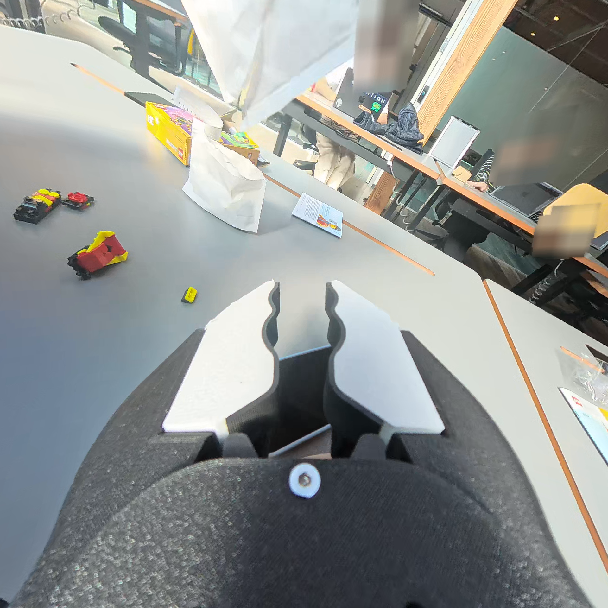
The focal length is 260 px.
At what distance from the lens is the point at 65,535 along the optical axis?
0.148ft

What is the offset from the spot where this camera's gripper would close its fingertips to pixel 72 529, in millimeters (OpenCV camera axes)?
(-41, 50, -98)

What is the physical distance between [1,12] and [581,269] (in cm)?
514.4

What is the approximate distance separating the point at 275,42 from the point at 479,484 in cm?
28.2

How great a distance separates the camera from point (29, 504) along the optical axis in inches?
5.27

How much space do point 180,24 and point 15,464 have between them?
324.5cm

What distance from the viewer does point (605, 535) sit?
266 mm

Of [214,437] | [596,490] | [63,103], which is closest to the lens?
[214,437]

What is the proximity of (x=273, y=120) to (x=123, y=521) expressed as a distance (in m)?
4.859

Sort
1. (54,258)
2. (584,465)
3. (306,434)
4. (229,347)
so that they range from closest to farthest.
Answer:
(229,347) → (306,434) → (54,258) → (584,465)

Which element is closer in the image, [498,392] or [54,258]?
[54,258]

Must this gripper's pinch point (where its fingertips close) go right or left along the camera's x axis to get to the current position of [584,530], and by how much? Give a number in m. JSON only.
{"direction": "right", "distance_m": 0.286}

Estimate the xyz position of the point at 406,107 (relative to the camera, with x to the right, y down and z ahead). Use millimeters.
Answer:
(713, -1368, 1776)

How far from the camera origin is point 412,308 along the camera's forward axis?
1.403 ft

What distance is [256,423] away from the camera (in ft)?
0.227

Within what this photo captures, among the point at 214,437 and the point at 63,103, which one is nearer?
the point at 214,437

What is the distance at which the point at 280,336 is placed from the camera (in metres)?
0.275

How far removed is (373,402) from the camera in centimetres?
6.8

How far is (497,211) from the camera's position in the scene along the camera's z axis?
5.016 feet

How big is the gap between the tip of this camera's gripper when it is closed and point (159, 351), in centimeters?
14.8

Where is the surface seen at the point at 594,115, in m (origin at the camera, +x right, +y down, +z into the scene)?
(3.056, -1.987, 2.683)

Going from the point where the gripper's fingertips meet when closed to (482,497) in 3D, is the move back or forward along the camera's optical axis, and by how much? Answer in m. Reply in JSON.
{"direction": "back", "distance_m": 0.093}

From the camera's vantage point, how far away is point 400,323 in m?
0.380

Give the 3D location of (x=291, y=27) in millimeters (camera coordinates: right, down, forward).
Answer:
(-9, -201, 185)

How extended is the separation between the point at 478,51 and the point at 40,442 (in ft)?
9.100

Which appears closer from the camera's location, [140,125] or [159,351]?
[159,351]

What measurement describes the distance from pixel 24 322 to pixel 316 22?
0.302 metres
